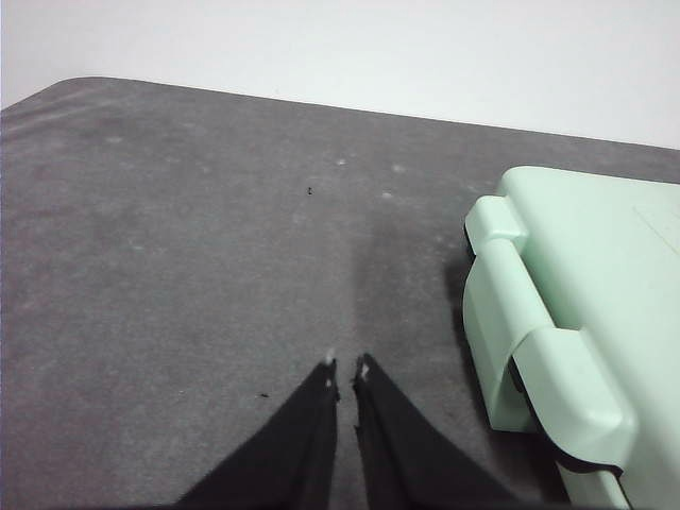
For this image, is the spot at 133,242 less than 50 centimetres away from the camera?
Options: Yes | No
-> Yes
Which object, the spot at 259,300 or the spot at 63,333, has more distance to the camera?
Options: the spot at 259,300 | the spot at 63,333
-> the spot at 259,300
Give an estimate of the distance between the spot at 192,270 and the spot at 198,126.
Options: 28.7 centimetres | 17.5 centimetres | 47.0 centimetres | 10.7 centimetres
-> 28.7 centimetres
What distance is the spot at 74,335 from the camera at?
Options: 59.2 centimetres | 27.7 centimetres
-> 27.7 centimetres
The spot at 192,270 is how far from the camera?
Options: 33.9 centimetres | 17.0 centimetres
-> 33.9 centimetres
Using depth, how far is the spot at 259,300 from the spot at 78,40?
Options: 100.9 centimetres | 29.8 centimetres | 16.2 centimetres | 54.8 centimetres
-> 54.8 centimetres
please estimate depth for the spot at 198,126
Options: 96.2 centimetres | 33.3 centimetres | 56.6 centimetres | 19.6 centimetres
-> 56.6 centimetres
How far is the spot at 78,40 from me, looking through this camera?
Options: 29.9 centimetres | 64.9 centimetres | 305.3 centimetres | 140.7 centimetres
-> 64.9 centimetres
